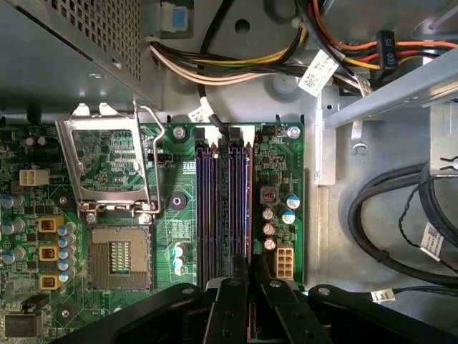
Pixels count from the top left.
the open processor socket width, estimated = 4.0 centimetres
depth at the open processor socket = 18.2 centimetres
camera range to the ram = 16.5 centimetres
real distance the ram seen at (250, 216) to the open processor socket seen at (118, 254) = 9.0 centimetres
